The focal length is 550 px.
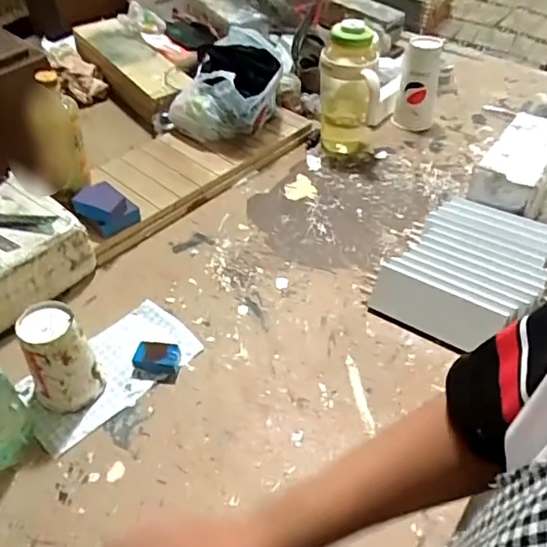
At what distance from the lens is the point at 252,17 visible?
1.462m

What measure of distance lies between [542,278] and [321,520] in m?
0.501

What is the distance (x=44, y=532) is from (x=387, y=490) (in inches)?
14.79

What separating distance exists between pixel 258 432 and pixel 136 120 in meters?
0.862

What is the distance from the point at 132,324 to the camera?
0.781m

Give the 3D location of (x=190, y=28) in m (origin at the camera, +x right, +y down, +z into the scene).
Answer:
(-0.234, -0.686, 1.543)

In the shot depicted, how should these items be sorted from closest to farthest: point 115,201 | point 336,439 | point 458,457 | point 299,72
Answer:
point 458,457 → point 336,439 → point 115,201 → point 299,72

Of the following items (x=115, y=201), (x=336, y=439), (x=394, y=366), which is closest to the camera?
(x=336, y=439)

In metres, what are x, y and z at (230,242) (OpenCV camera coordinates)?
(-0.072, -0.053, 0.926)

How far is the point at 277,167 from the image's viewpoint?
1.098 metres

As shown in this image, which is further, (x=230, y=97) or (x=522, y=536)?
(x=230, y=97)

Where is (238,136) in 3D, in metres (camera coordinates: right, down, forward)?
(-0.068, -0.270, 1.082)

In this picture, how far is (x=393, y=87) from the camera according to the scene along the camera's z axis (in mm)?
1261

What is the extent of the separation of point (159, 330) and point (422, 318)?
0.362 meters

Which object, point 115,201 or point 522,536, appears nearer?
point 522,536

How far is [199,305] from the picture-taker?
813 millimetres

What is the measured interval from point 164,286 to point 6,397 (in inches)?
12.31

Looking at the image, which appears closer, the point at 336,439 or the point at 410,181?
the point at 336,439

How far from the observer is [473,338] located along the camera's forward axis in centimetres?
70.7

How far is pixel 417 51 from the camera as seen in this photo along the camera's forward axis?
1134 mm

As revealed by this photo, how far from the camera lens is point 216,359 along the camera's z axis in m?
0.740

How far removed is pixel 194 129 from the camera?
109.3 centimetres

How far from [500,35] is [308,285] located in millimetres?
2220
